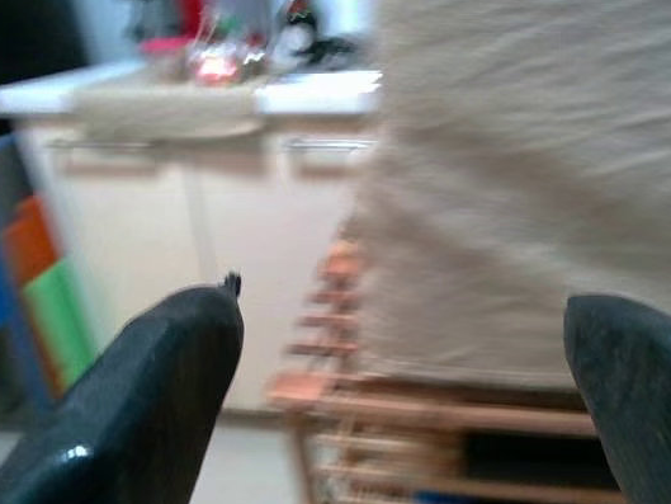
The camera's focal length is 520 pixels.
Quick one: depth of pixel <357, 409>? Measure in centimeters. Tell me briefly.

The range from the camera to pixel <357, 409> is 42.3 centimeters.

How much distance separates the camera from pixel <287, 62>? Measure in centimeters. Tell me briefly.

Pixel <287, 62> has a depth from the camera of 100.5 centimeters.

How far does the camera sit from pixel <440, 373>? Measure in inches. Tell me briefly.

The distance from the camera to pixel <440, 373> is 15.0 inches.

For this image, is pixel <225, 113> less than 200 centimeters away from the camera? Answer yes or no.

yes

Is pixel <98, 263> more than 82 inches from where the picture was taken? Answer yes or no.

no

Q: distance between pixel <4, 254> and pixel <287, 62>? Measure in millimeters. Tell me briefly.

The 3D distance between pixel <4, 254> and pixel <287, 62> comes to 627 millimeters.

